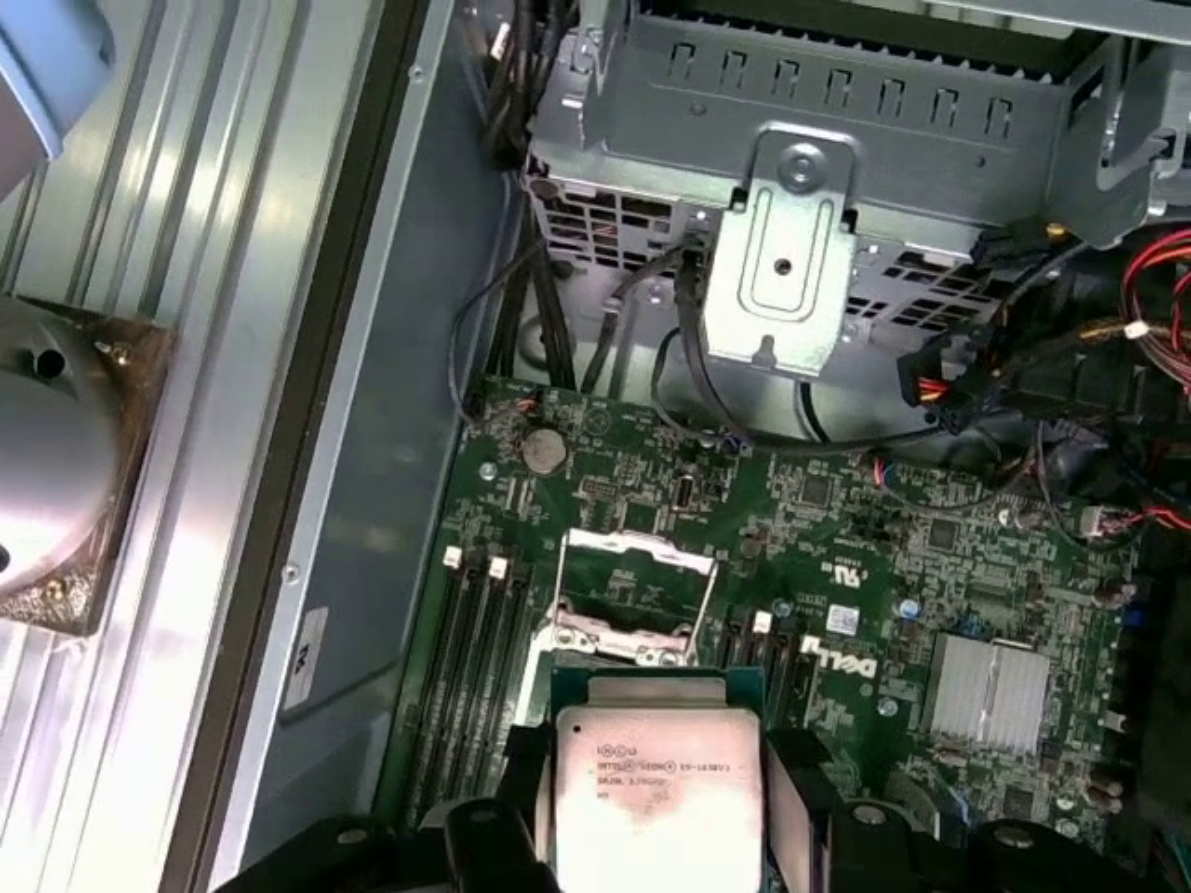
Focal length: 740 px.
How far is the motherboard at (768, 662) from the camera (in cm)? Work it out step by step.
Actual size: about 31.2 cm
Endpoints: (420, 596), (1122, 730)
Size in pixels = sqrt((1122 - 420)^2 + (730 - 596)^2) = 715 px
Distance = focal length * actual size / size in pixels = 740 * 31.2 / 715 = 32.3 cm
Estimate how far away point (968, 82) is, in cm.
25.7
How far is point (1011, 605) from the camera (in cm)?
32.0
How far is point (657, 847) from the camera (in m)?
0.144
